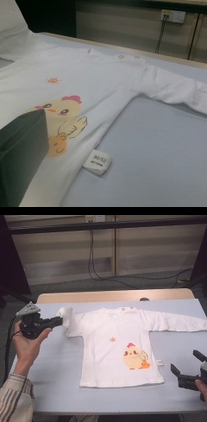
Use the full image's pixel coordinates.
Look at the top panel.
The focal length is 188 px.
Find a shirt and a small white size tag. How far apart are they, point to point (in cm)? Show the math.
Shirt: at (79, 81), depth ≈ 32.8 cm
Small white size tag: at (97, 163), depth ≈ 18.1 cm
Difference across the image ≈ 10.8 cm
Depth difference = 32.8 − 18.1 = 14.7 cm
Distance = √(difference across the image² + depth difference²) = √(10.8² + 14.7²) = 18.2 cm
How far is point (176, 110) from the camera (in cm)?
26.9
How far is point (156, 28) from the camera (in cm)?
144.2
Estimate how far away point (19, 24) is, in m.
0.393
